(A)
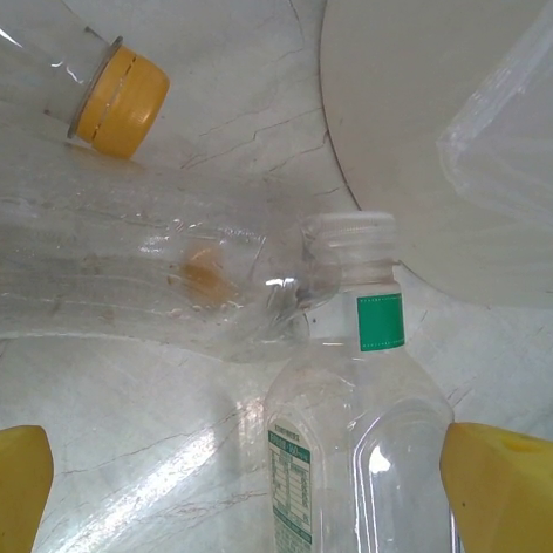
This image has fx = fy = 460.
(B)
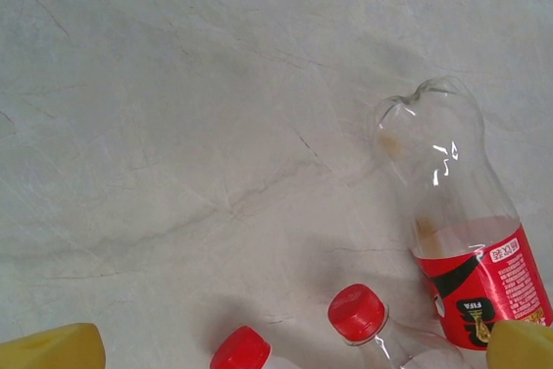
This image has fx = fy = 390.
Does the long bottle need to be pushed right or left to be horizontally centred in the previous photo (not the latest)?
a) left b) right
b
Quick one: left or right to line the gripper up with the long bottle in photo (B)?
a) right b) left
a
